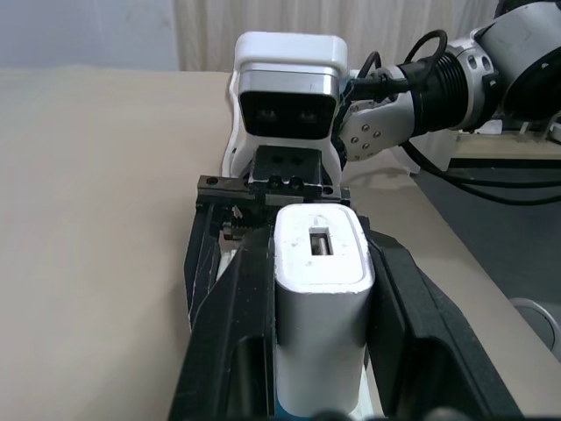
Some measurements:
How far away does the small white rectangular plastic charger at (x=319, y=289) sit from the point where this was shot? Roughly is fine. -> The depth is 7 cm.
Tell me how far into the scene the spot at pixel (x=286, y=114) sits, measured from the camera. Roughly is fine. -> Roughly 15 cm from the viewpoint.
